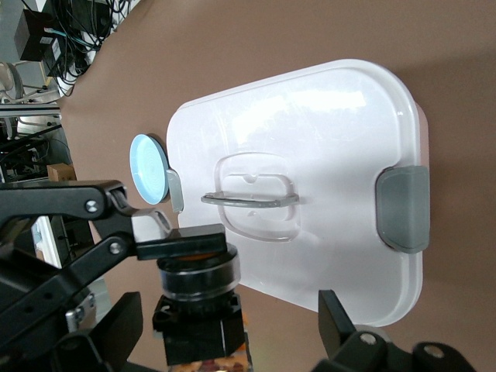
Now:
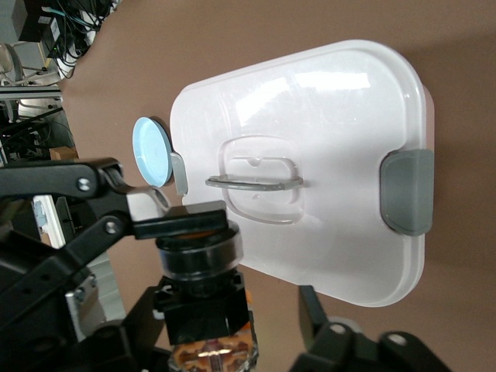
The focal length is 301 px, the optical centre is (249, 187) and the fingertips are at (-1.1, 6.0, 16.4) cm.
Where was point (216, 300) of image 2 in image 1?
[214, 321]
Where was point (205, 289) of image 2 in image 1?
[203, 310]
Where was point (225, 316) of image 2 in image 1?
[222, 337]
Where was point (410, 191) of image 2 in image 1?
[406, 207]
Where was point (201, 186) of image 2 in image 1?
[196, 203]
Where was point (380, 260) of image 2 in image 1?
[378, 278]
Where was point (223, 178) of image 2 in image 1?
[219, 195]
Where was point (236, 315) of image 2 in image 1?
[232, 336]
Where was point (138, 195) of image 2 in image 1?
[142, 217]
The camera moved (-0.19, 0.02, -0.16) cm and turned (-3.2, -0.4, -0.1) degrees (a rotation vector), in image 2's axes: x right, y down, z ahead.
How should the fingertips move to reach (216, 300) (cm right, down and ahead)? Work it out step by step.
Match in image 1: (214, 321)
Lens distortion: small
Without the rotation = (214, 321) rotated by (3.2, 0.4, 0.1) degrees = (217, 301)
Shift in x = 217 − 216 = 1 px, too small to triangulate
Depth by eye ≈ 14.5 cm
Right of the camera = (x − centre x) × depth / focal length = (216 − 249) × 14.5 / 301 = -1.6 cm
Down from the camera = (y − centre y) × depth / focal length = (300 − 187) × 14.5 / 301 = 5.4 cm
Offset = (right, down, depth) − fingertips = (-1.6, 5.4, 14.5) − (-1.1, 6.0, 16.4) = (-0.5, -0.6, -1.9) cm
Is that point where the fingertips would close? yes
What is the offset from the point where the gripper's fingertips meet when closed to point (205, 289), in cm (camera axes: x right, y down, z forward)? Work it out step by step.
Match in image 1: (203, 310)
Lens distortion: small
Without the rotation = (203, 310) rotated by (3.2, 0.4, 0.1) degrees = (206, 291)
Shift in y = 291 − 289 = 2 px, too small to triangulate
Depth by eye ≈ 14.7 cm
Right of the camera = (x − centre x) × depth / focal length = (205 − 249) × 14.7 / 301 = -2.1 cm
Down from the camera = (y − centre y) × depth / focal length = (289 − 187) × 14.7 / 301 = 5.0 cm
Offset = (right, down, depth) − fingertips = (-2.1, 5.0, 14.7) − (-1.1, 6.0, 16.4) = (-1.0, -1.0, -1.7) cm
Is that point where the fingertips would close? maybe
